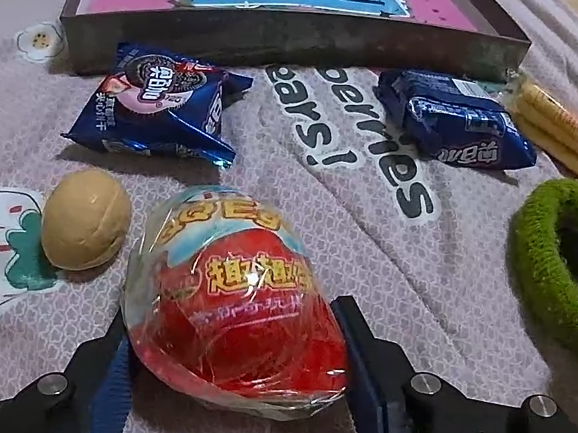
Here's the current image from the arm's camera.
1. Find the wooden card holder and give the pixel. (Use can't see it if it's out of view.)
can't see it
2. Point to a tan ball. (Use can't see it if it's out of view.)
(85,229)
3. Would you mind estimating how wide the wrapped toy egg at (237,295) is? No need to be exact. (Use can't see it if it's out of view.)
Around 2 inches across.
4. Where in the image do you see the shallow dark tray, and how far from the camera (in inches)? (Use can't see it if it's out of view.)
(290,43), 8 inches
